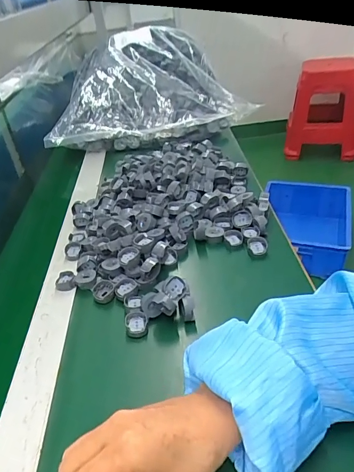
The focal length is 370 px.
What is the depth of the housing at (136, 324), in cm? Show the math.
Endpoints: (136, 310), (136, 338)
Actual size ≈ 3.3 cm
Size in pixels = 338 - 310 = 28 px
Depth = focal length × actual size / size in pixels = 370 × 3.3 / 28 = 43.6 cm
